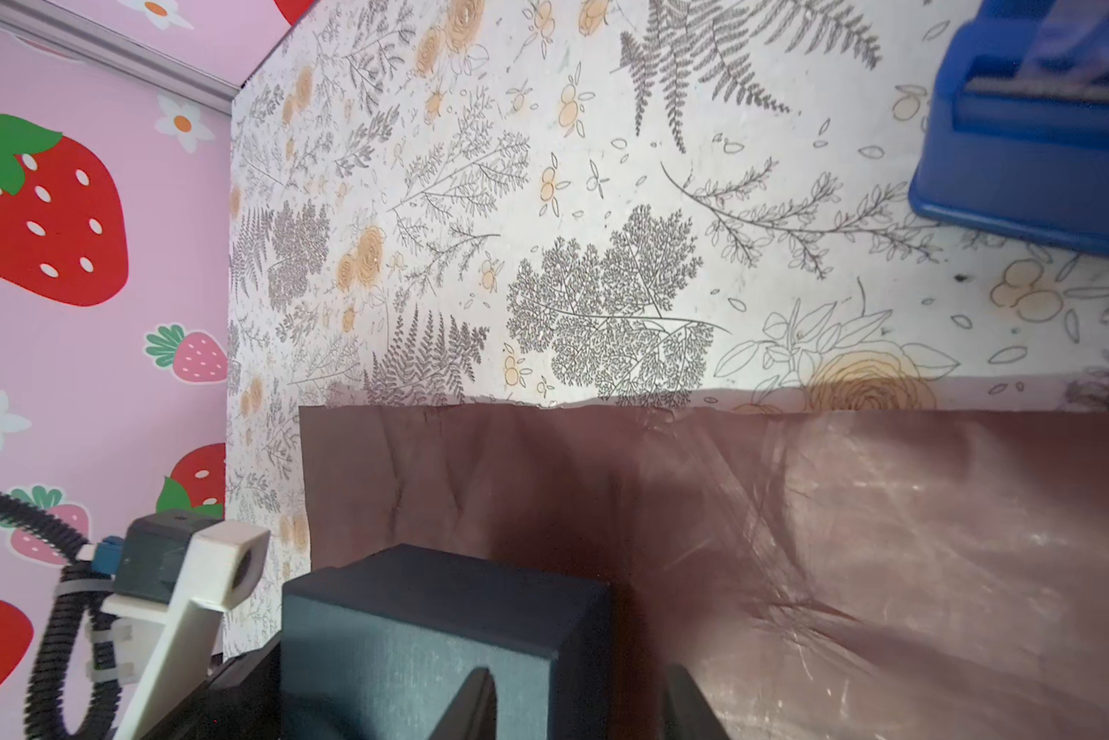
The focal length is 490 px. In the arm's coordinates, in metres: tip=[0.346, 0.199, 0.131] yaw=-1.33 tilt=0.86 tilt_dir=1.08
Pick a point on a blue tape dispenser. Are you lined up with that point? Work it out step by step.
Blue tape dispenser: at (1106, 106)
Going straight down, the gripper lands at: (775, 578)
Error right in the image ≈ 0.083 m
Error up in the image ≈ 0.102 m
Image right, in the arm's axes = (cos(yaw), sin(yaw)) = (cos(-1.33), sin(-1.33)) = (0.238, -0.971)
Image up, in the arm's axes = (-sin(yaw), cos(yaw)) = (0.971, 0.238)
Move = error right * image right + error up * image up = 0.083 * (0.238, -0.971) + 0.102 * (0.971, 0.238) = (0.119, -0.056) m
New position = tip + move = (0.346, 0.199) + (0.119, -0.056) = (0.465, 0.143) m
Distance to move = sqrt(0.119^2 + (-0.056)^2) = 0.132 m
Lined up (within 0.02 m)? 0.132 >= 0.02, so no
